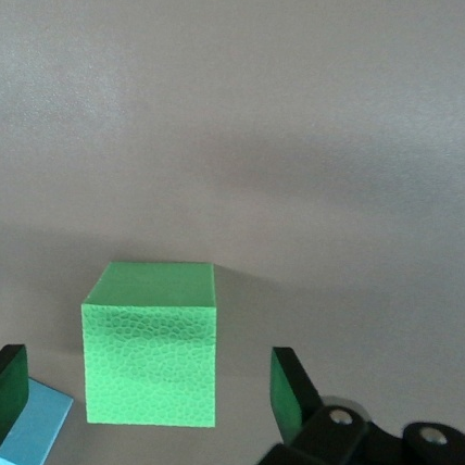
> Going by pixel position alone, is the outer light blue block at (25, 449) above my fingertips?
No.
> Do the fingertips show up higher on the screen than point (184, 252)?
No.
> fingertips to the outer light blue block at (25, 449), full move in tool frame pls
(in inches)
Move the gripper 2.7 in left, 2.6 in down and 1.9 in forward.
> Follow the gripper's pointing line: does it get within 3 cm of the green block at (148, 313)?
yes
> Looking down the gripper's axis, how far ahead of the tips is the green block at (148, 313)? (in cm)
It's 2.3 cm.
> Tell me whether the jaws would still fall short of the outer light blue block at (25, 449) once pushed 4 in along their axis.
no
